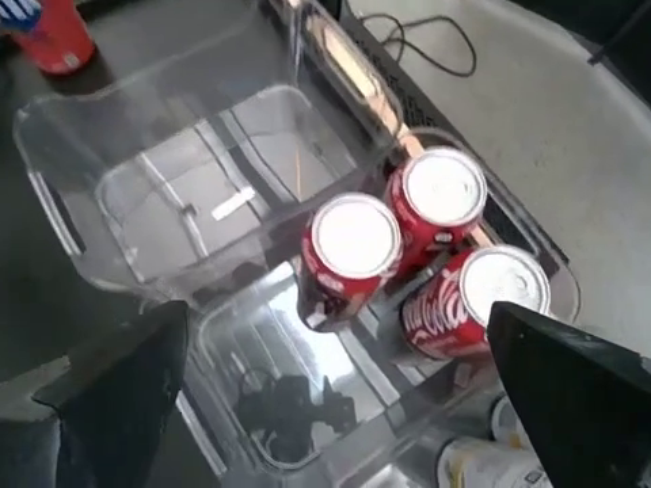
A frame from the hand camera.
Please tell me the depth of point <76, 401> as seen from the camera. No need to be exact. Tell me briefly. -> Its depth is about 0.06 m.
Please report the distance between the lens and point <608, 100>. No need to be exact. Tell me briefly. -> That's 1.54 m.
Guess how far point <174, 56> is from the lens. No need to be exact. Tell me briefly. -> 0.46 m or so.
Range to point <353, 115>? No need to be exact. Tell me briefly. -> The depth is 0.45 m.
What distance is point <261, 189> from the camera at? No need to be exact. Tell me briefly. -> I'd say 0.42 m.
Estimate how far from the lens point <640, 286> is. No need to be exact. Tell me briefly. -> About 1.33 m.
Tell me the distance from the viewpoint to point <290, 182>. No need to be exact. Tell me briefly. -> The camera is 0.42 m from point <290, 182>.
